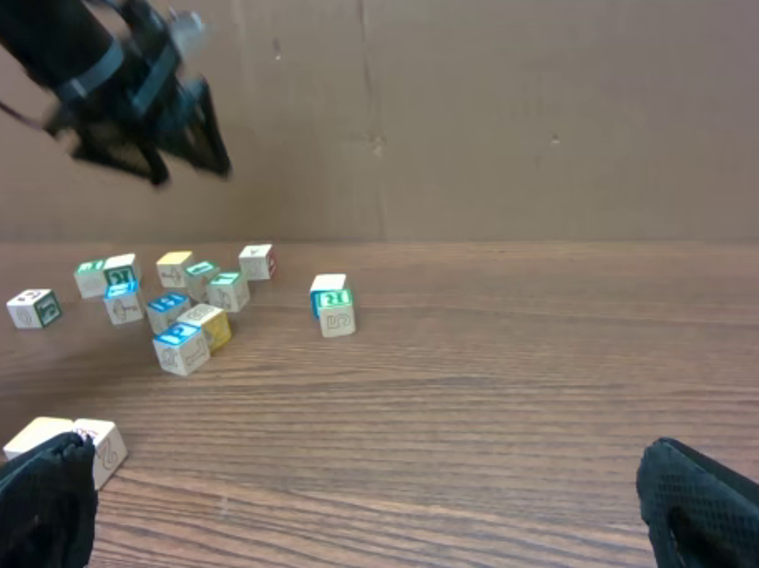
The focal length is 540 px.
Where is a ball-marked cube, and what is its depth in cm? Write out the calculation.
Location: (181, 346)
Opposite edges: (169, 328), (193, 370)
Apparent size = sqrt((193 - 169)^2 + (370 - 328)^2) = 48 px
True size ≈ 4.0 cm
Depth = focal length * true size / apparent size = 540 * 4.0 / 48 = 45.0 cm
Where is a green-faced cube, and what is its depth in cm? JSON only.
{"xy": [34, 308], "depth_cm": 52.8}
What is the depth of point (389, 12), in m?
0.544
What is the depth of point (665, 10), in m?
0.490
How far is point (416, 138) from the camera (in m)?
0.596
